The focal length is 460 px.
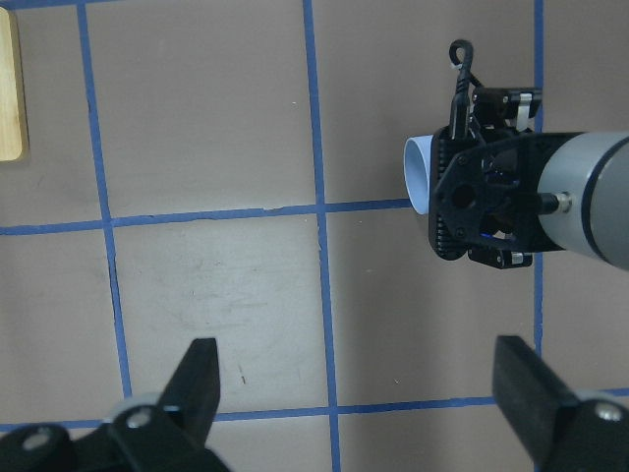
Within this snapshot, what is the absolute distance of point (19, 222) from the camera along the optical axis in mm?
502

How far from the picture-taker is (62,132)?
1.607 ft

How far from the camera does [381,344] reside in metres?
0.52

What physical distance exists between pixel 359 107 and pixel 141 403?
42.4 cm

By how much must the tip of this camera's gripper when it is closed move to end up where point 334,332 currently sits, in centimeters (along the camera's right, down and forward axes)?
(0.2, 7.2, 35.6)

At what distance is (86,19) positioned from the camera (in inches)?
18.70

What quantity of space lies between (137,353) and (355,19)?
435 millimetres

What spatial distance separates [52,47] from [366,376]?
489 mm

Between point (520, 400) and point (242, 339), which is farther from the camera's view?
point (242, 339)

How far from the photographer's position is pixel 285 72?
0.48 metres

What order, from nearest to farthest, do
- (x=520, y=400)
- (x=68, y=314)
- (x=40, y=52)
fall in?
(x=520, y=400) → (x=40, y=52) → (x=68, y=314)

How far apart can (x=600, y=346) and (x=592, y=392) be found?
5.5 centimetres

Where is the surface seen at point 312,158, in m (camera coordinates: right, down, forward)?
(-0.011, -0.081, 0.491)

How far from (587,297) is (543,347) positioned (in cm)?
7.3

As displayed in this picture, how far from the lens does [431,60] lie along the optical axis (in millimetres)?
478

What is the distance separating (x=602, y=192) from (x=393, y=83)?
0.31 meters

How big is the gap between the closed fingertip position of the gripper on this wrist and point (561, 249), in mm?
156

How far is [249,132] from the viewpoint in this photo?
1.602 ft

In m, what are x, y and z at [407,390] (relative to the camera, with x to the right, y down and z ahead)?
(0.097, 0.178, 0.523)

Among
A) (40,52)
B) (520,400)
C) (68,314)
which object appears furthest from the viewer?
(68,314)

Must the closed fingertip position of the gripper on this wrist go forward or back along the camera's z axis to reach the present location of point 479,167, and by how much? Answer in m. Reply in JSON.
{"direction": "forward", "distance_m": 0.092}

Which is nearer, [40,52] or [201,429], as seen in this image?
[201,429]

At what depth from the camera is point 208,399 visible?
13.2 centimetres

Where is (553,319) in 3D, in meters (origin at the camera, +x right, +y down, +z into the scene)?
(0.257, 0.094, 0.511)

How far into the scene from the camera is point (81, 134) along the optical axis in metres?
0.49

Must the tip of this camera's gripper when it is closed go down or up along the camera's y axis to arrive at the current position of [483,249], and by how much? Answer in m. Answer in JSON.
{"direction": "up", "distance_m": 0.030}
